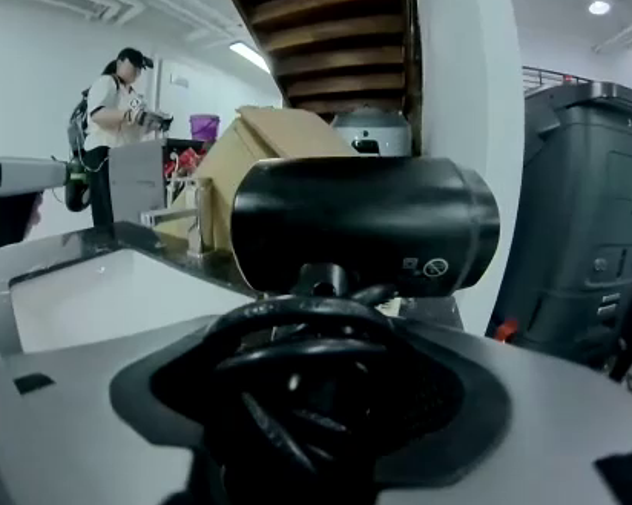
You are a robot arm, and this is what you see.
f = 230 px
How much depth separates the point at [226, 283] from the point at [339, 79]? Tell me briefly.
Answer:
Just about 1.41 m.
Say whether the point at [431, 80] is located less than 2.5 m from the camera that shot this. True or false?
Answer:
True
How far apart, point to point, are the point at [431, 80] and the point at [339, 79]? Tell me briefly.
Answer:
Approximately 0.99 m.
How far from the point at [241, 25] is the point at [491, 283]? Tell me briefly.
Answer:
Close to 3.13 m.
